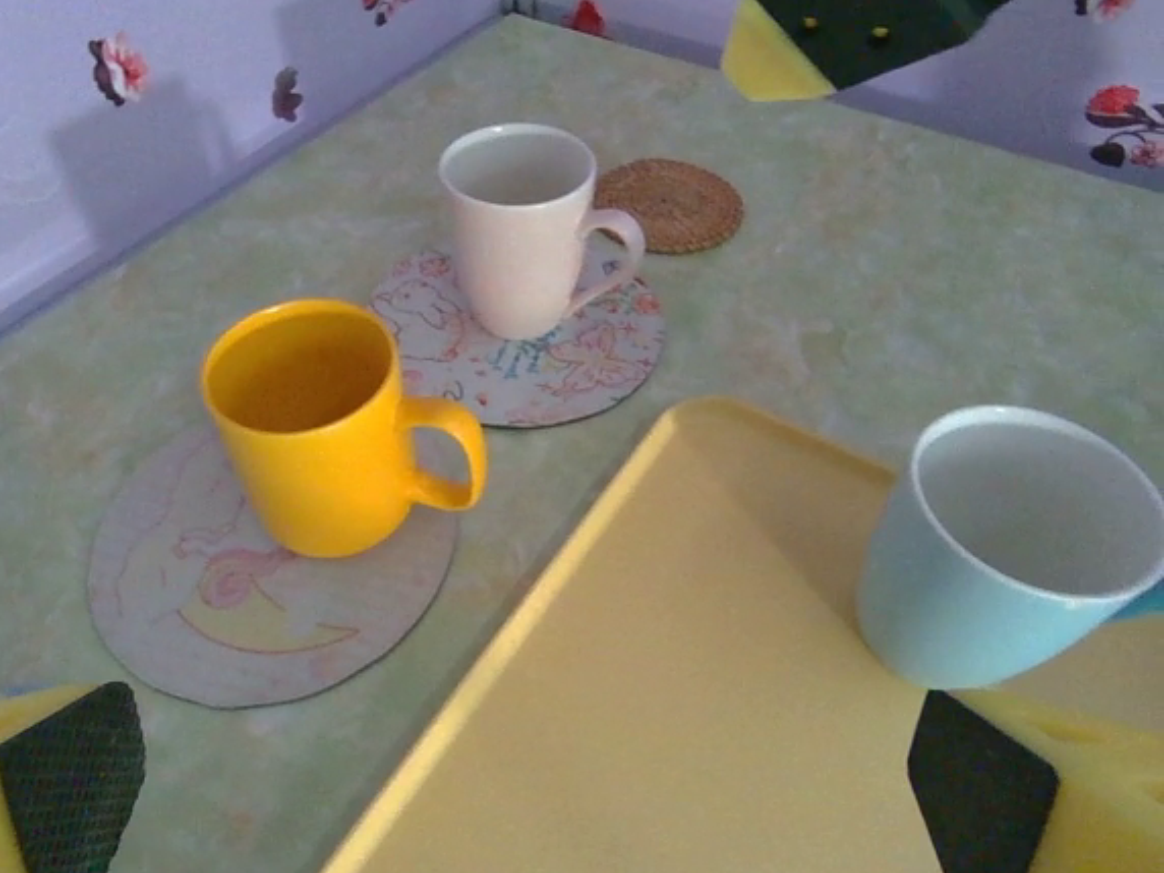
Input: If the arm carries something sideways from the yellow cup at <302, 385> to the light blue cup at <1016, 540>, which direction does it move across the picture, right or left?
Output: Right.
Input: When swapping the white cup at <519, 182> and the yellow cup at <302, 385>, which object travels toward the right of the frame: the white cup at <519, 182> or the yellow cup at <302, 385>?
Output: The yellow cup.
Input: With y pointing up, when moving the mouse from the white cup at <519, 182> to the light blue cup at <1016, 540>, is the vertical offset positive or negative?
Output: Negative.
